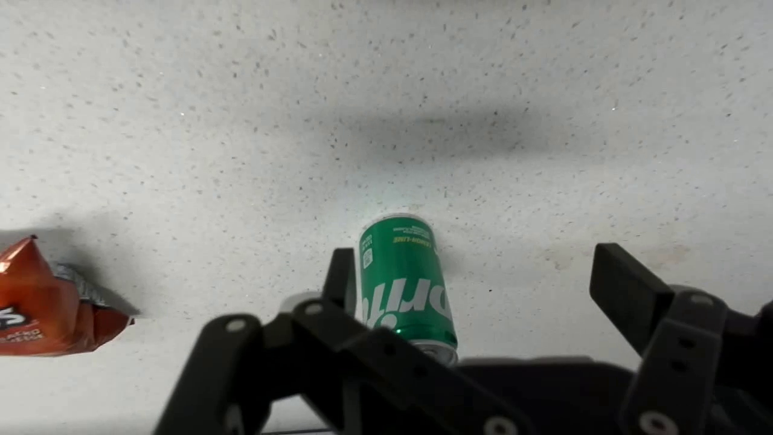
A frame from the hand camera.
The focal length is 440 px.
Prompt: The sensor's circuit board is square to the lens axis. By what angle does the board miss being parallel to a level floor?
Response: 45 deg

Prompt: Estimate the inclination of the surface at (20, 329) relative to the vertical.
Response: 77 deg

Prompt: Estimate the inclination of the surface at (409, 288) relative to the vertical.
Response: 1 deg

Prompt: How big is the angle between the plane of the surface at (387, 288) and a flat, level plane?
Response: 89 deg

